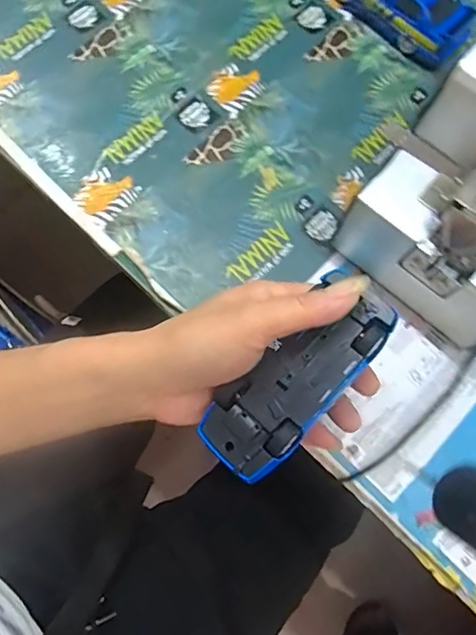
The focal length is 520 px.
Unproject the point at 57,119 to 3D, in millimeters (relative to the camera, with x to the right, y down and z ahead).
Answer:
(-150, -165, 415)

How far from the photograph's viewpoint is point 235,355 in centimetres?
27.2

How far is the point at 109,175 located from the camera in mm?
402

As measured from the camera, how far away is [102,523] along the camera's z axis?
0.493m

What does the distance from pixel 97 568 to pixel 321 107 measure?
1.447 ft

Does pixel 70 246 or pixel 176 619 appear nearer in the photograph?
pixel 176 619

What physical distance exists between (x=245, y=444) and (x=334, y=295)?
3.82 inches

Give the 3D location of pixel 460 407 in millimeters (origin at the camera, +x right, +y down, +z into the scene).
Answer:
(156, 62, 372)

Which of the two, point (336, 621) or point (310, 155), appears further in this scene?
point (336, 621)

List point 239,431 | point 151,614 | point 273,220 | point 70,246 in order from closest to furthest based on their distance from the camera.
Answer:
point 239,431
point 273,220
point 151,614
point 70,246

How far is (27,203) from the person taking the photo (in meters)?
1.181

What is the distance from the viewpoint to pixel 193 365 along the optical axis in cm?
27.7

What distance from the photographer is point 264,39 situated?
44.1 centimetres

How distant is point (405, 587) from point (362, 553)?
9.9 centimetres

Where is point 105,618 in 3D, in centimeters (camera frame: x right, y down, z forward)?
(-10.9, 24.7, 43.3)

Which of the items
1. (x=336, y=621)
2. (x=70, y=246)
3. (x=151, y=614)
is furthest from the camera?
(x=70, y=246)

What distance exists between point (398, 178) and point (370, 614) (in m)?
0.946

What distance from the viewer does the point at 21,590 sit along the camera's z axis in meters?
0.419

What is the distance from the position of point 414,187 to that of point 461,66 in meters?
0.073

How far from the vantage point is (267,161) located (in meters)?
0.411

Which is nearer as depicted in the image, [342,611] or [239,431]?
[239,431]

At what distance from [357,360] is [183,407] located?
0.103 meters

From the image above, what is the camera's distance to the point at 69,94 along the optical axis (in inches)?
16.61
